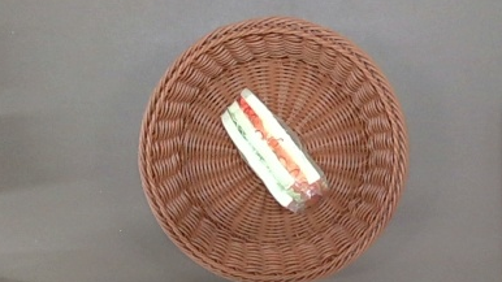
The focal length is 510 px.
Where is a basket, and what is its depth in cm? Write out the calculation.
Pixel: (186, 199)
Edges: (178, 247), (369, 57)
Size in the image = √((369 − 178)² + (247 − 57)²) = 269 px
True size ≈ 29.3 cm
Depth = focal length × true size ÷ size in the image = 510 × 29.3 ÷ 269 = 55.6 cm
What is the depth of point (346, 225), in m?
0.596
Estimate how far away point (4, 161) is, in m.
0.593
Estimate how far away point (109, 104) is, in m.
0.584
